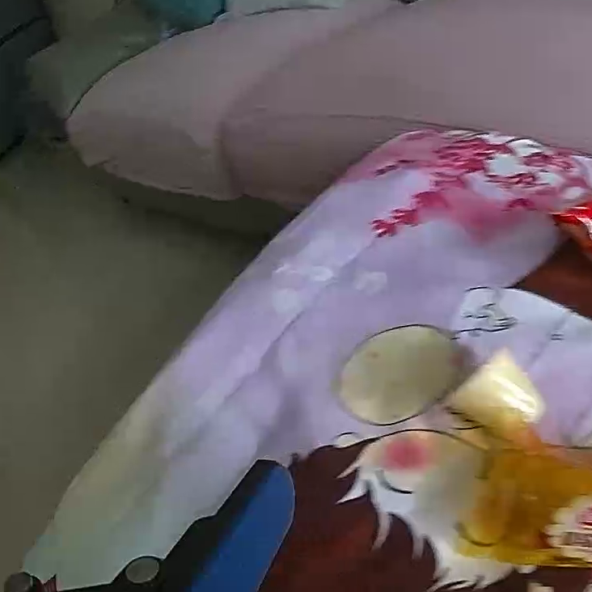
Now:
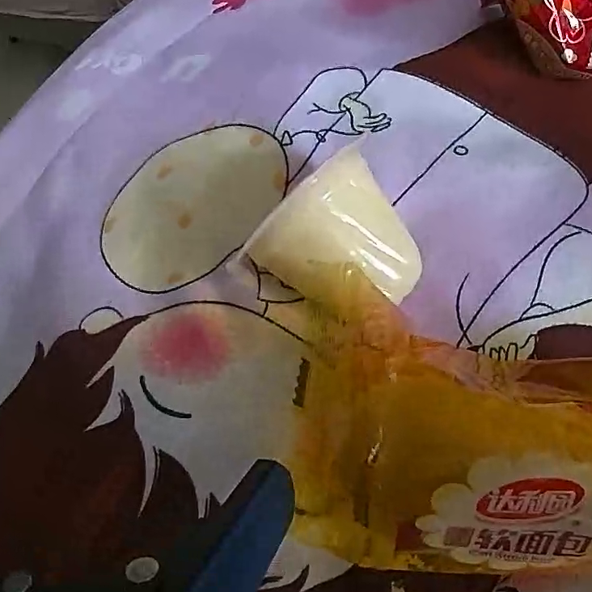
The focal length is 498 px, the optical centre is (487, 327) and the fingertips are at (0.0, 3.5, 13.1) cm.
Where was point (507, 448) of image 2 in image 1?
out of view
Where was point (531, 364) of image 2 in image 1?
out of view
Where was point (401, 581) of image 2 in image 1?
[535, 576]
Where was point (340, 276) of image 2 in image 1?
[503, 415]
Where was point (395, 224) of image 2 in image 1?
[529, 385]
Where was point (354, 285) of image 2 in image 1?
[511, 419]
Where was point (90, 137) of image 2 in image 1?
[305, 326]
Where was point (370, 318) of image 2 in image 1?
[520, 436]
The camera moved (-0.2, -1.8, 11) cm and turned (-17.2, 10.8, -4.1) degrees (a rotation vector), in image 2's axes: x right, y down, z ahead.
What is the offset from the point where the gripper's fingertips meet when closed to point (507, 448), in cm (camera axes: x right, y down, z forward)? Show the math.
In image 1: out of view, so can't triangulate
Estimated depth ≈ 9.7 cm
Right of the camera = (x - centre x) * depth / focal length = (507 - 487) * 9.7 / 498 = 0.4 cm
Down from the camera = (y - centre y) * depth / focal length = (448 - 327) * 9.7 / 498 = 2.4 cm
From the fingertips = (right, down, depth) - fingertips = (0.4, 2.4, 9.7) - (0.0, 3.5, 13.1) = (0.4, -1.1, -3.4) cm
Would the fingertips close on that exact spot? no
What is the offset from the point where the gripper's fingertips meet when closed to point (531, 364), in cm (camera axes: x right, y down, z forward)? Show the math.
In image 1: out of view, so can't triangulate
Estimated depth ≈ 12.3 cm
Right of the camera = (x - centre x) * depth / focal length = (531 - 487) * 12.3 / 498 = 1.1 cm
Down from the camera = (y - centre y) * depth / focal length = (364 - 327) * 12.3 / 498 = 0.9 cm
From the fingertips = (right, down, depth) - fingertips = (1.1, 0.9, 12.3) - (0.0, 3.5, 13.1) = (1.1, -2.6, -0.8) cm
Would the fingertips close on that exact spot? no
